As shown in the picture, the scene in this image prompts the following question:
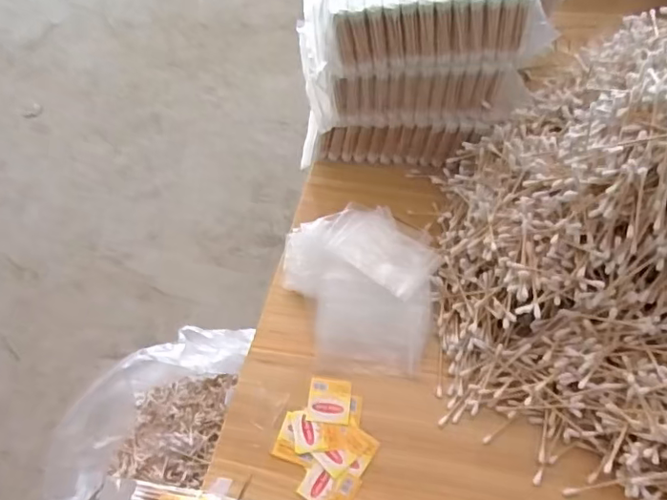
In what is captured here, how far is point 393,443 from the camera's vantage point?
479 mm

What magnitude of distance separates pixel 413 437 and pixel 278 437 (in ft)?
0.384

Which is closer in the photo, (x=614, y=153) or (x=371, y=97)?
(x=614, y=153)

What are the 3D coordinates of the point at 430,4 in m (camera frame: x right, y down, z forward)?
(0.090, -0.230, 0.526)

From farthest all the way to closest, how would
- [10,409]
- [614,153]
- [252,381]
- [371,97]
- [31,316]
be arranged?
[31,316] → [10,409] → [371,97] → [252,381] → [614,153]

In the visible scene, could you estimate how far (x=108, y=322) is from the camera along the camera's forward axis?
3.928 feet

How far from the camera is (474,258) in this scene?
1.760ft

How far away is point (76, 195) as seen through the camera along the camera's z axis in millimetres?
1369

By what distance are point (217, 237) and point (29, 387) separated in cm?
51.0

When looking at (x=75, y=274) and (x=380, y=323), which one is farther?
(x=75, y=274)

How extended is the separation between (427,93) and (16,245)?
1.205 m

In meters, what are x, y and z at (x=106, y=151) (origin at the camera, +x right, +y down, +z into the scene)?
(-0.647, -0.282, 1.541)

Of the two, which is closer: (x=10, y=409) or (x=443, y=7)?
(x=443, y=7)

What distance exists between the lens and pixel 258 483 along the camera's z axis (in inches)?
18.19

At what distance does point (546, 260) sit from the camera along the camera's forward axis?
1.590 ft

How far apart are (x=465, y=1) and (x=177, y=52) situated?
1.503 metres

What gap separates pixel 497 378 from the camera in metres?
0.497

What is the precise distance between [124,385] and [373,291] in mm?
506

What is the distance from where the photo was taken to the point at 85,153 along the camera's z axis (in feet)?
4.937

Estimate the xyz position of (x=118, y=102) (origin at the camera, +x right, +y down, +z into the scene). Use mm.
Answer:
(-685, -471, 1728)

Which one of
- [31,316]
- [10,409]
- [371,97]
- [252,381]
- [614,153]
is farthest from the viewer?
[31,316]

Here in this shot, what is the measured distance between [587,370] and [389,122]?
0.334 metres

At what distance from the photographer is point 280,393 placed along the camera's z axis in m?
0.506
